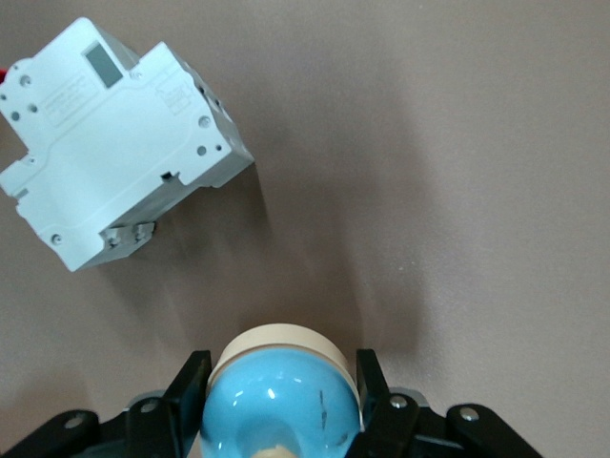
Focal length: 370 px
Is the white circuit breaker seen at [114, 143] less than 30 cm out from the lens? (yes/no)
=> yes
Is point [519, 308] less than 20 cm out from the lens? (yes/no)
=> yes
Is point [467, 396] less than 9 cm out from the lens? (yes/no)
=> no
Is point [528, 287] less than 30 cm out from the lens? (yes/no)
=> yes
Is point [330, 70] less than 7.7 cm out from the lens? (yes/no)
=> no
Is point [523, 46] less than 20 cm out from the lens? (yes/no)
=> yes
